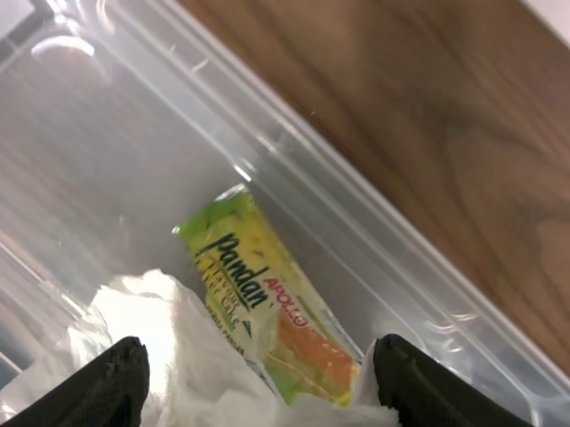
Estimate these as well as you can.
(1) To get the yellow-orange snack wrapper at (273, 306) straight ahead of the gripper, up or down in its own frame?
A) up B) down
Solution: B
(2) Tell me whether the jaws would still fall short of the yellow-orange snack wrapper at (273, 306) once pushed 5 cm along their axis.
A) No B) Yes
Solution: B
